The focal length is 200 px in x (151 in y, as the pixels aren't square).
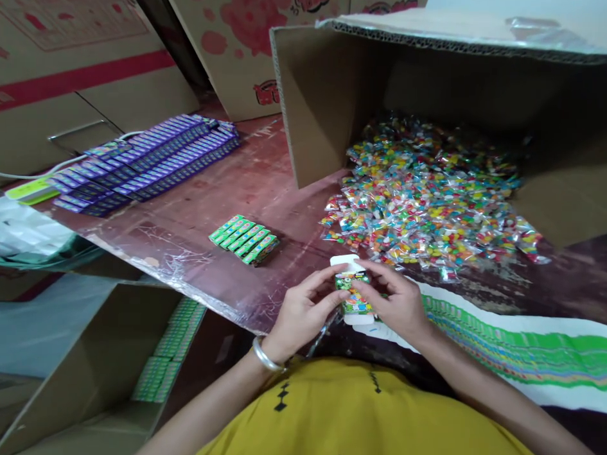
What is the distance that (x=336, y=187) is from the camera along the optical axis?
1.759 ft

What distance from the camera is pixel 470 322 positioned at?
30.8cm

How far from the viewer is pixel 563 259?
368mm

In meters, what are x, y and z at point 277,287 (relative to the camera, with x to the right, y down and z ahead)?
(-0.047, 0.152, 0.400)

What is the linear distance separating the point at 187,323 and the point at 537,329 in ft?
3.87

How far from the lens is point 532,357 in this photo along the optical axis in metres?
0.26

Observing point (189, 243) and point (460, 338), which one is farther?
point (189, 243)

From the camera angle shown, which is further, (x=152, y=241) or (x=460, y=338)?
(x=152, y=241)

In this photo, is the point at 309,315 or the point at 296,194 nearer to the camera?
the point at 309,315

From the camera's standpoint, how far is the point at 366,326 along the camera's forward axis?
1.099ft

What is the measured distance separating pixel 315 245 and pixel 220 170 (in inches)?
16.05

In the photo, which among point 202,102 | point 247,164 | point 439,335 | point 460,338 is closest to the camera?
point 439,335

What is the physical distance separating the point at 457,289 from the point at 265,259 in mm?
393

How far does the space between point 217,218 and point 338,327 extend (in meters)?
0.40

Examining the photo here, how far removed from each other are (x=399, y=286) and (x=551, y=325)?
1.001ft

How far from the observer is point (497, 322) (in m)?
0.30

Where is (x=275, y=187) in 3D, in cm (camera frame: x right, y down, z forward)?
(-7.1, -14.2, 55.3)

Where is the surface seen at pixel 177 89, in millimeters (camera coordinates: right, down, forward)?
(-421, -623, 740)

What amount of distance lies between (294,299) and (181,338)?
102.1cm

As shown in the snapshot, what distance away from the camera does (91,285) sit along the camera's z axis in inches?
50.72

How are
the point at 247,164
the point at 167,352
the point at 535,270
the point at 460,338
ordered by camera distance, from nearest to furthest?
the point at 460,338
the point at 535,270
the point at 247,164
the point at 167,352

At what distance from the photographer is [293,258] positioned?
434 millimetres

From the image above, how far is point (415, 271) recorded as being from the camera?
1.263 ft
